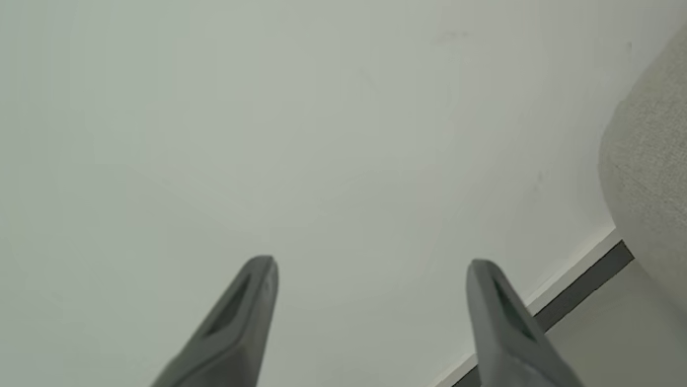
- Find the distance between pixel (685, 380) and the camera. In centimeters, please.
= 52.4
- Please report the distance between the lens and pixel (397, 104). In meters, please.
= 0.630
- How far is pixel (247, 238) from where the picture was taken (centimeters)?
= 70.6
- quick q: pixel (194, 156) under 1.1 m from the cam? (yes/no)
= yes
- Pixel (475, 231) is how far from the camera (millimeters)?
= 694
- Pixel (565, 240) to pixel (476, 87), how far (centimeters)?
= 27.2
